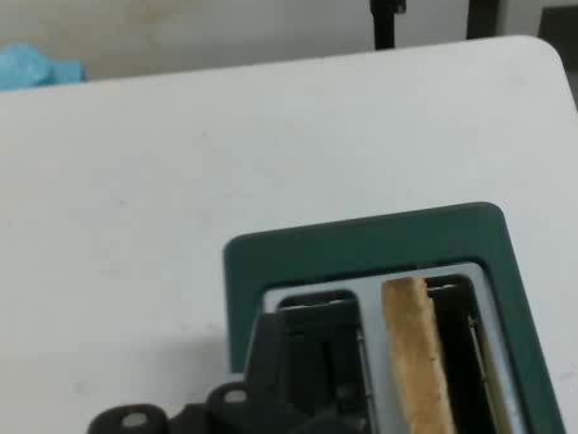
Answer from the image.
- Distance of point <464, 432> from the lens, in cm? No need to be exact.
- 31 centimetres.
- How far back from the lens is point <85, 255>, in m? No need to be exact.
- 0.55 metres.
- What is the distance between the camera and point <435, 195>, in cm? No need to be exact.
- 54 centimetres.
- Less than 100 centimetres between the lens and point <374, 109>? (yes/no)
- Yes.
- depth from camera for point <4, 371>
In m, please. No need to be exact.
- 0.50 metres.
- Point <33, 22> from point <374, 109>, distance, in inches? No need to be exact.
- 29 inches.
